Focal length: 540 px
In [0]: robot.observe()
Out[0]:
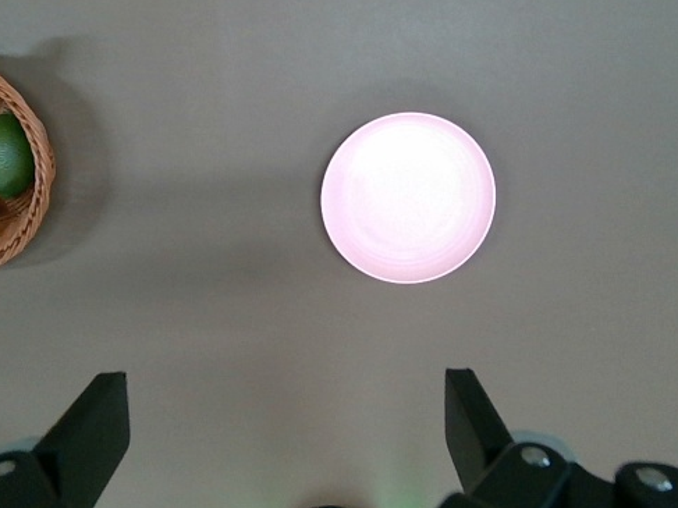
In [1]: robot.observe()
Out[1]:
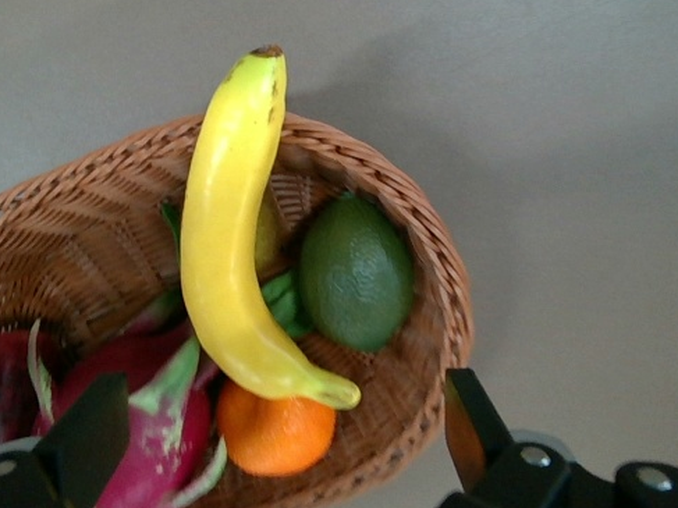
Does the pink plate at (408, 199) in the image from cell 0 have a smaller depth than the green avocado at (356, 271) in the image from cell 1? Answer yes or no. no
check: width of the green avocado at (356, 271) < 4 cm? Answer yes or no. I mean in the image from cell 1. no
